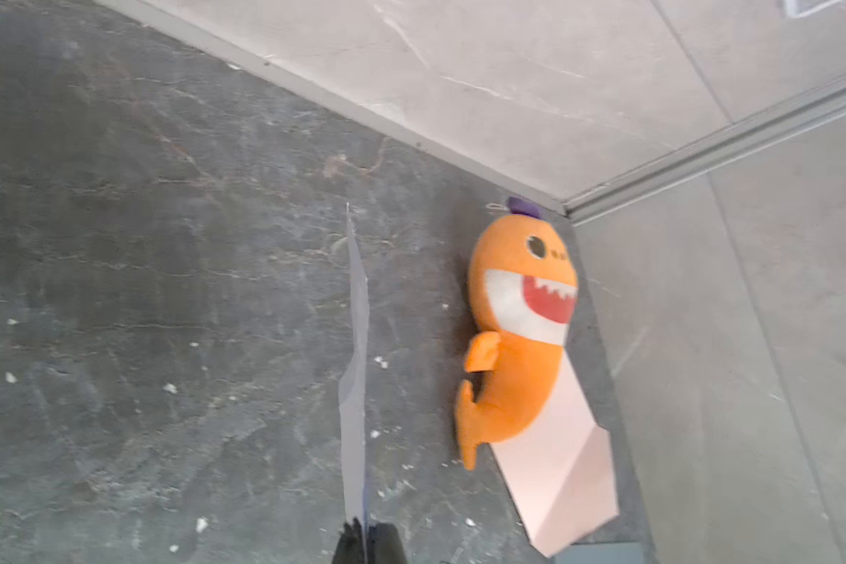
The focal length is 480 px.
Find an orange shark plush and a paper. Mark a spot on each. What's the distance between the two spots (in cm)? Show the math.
Orange shark plush: pixel (524, 283), depth ≈ 42.3 cm
Paper: pixel (557, 458), depth ≈ 51.9 cm
Gap in the image plane ≈ 19.0 cm
Depth gap = 51.9 − 42.3 = 9.6 cm
Total distance = √(gap in the image plane² + depth gap²) = √(19.0² + 9.6²) = 21.3 cm
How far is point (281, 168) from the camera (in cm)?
36.0
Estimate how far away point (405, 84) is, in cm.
46.5
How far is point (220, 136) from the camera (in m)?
0.330
